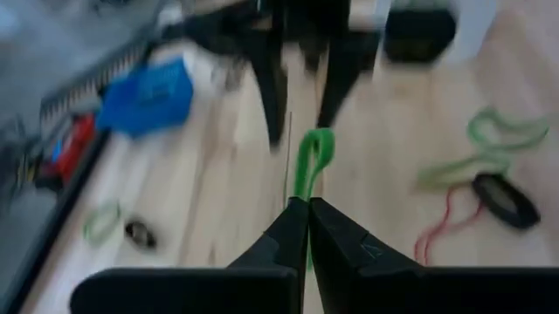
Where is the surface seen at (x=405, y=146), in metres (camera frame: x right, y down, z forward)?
(0.135, -0.015, 0.308)

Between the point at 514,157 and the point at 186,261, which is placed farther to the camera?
the point at 186,261

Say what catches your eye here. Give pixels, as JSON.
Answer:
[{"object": "green rubber band", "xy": [314, 157]}]

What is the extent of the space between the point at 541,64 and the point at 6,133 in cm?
365.7

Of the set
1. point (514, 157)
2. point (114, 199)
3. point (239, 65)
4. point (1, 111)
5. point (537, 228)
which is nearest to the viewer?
point (537, 228)

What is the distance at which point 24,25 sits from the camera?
4.591m

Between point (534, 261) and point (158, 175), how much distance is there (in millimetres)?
436

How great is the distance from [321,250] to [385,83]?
334 millimetres

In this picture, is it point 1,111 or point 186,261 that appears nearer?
point 186,261

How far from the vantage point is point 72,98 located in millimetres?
2700

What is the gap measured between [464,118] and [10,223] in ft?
8.869

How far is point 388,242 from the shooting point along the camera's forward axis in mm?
261

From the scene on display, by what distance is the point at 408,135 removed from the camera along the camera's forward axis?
0.314 meters

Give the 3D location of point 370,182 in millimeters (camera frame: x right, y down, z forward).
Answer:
(94, 24, 299)

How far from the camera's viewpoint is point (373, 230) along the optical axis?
0.891 feet

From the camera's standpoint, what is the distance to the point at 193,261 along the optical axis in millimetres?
322

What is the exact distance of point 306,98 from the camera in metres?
0.402

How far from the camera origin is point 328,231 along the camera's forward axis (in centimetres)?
7.6
